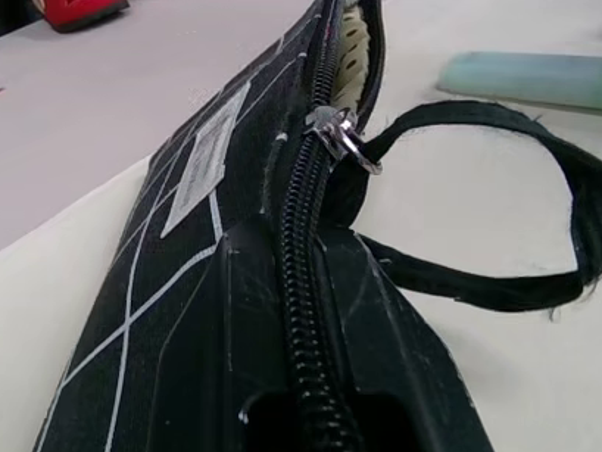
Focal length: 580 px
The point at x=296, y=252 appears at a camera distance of 0.079 m.
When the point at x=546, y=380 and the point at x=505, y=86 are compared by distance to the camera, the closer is the point at x=546, y=380.
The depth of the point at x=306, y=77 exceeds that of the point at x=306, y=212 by 0.035 m.
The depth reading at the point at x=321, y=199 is 0.093 m.
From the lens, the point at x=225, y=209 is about 0.116 m away.
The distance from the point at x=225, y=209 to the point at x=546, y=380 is 0.092 m.
